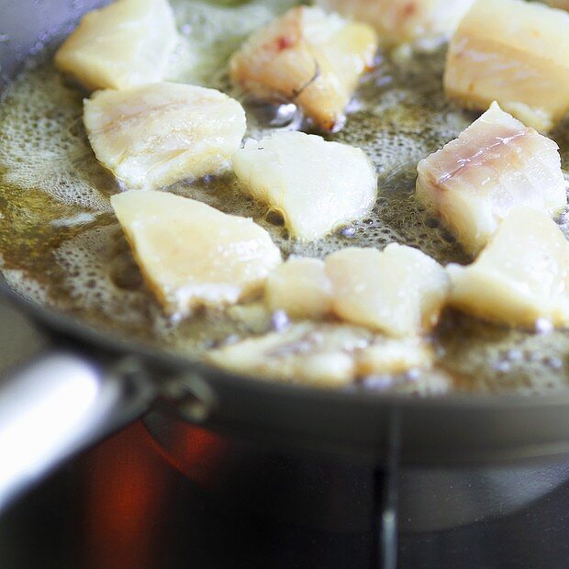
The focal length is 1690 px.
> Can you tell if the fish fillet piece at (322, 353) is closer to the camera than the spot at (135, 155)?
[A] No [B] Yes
B
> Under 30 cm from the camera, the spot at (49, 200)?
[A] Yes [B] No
B
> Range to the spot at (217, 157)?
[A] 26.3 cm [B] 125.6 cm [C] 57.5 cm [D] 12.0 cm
C
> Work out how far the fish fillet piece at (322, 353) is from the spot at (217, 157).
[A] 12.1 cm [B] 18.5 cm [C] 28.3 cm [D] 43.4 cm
A
